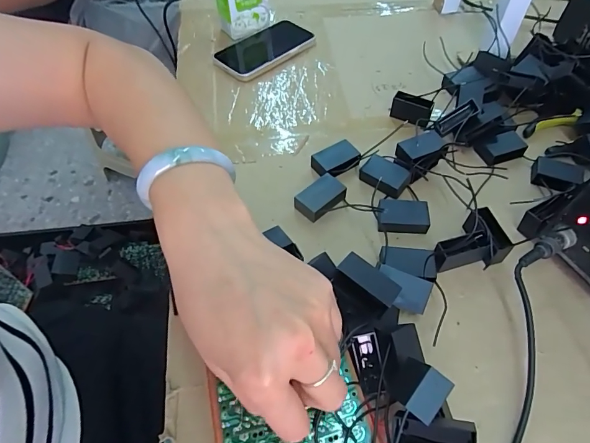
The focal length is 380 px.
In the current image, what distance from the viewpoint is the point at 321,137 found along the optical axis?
1.471 feet

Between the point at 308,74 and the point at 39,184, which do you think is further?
the point at 39,184

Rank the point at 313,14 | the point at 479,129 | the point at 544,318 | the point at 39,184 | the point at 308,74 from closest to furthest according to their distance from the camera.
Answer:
1. the point at 544,318
2. the point at 479,129
3. the point at 308,74
4. the point at 313,14
5. the point at 39,184

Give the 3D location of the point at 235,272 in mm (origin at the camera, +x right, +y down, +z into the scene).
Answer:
(-30, 26, 199)

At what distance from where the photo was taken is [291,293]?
0.638ft

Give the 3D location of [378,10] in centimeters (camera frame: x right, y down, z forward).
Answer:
(14.1, -35.2, 62.2)

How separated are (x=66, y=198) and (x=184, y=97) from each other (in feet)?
4.230

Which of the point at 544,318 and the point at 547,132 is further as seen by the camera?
the point at 547,132

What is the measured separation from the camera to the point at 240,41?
56.1 centimetres

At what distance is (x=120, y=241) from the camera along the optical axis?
862 mm

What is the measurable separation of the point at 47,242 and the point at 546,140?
3.159 feet

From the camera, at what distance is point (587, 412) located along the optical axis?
267mm

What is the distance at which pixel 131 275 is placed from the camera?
800mm

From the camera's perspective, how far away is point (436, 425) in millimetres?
233

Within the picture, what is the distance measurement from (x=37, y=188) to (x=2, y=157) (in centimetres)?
21.8

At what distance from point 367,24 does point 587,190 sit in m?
0.433

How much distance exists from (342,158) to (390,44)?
26.1cm

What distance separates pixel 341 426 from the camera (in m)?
0.241

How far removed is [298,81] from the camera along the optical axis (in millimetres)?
512

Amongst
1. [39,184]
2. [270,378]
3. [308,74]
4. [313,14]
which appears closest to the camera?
[270,378]

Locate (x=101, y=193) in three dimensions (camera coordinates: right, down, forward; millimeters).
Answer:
(-674, -100, 1393)

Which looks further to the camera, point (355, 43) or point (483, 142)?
point (355, 43)

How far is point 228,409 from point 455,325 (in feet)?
0.634
